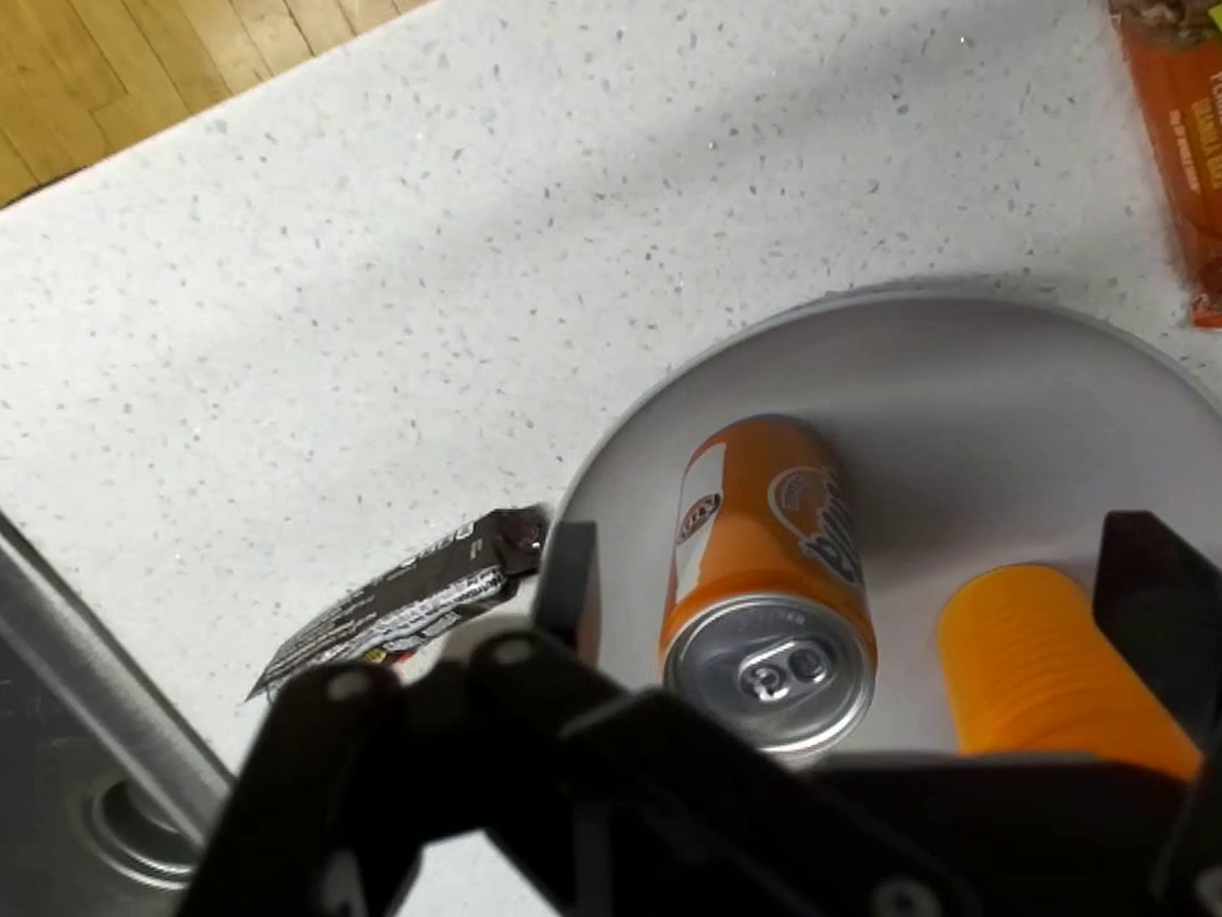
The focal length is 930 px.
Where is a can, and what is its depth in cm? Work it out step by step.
Position in the image: (768, 562)
Edge pixels: (672, 571), (866, 598)
Apparent size = √((866 − 672)² + (598 − 571)²) = 196 px
True size ≈ 5.2 cm
Depth = focal length × true size / apparent size = 930 × 5.2 / 196 = 24.7 cm
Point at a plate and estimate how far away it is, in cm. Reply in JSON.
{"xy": [1035, 434], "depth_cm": 31.4}
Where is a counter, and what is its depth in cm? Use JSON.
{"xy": [297, 320], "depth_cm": 31.1}
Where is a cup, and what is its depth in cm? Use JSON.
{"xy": [1048, 676], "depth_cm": 28.1}
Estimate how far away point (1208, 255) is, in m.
0.266
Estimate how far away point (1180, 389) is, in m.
0.301
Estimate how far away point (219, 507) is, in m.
0.348
